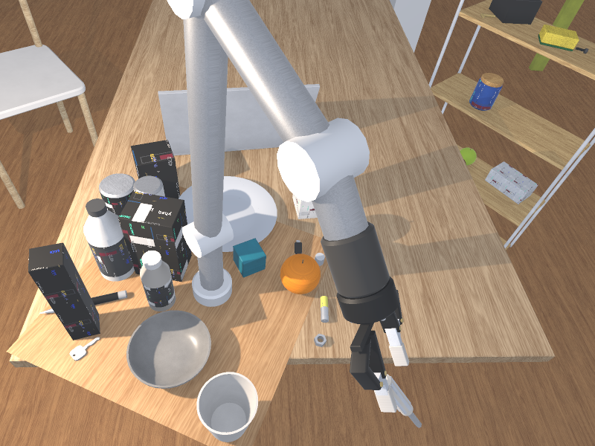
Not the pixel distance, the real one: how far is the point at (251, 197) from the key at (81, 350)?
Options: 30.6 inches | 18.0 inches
18.0 inches

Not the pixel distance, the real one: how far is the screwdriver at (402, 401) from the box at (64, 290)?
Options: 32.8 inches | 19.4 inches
19.4 inches

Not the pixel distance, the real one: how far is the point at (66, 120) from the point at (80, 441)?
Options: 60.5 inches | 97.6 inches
60.5 inches

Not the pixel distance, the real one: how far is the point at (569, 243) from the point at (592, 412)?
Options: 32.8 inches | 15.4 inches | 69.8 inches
32.8 inches

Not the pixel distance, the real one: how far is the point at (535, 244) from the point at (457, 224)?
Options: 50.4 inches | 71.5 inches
50.4 inches

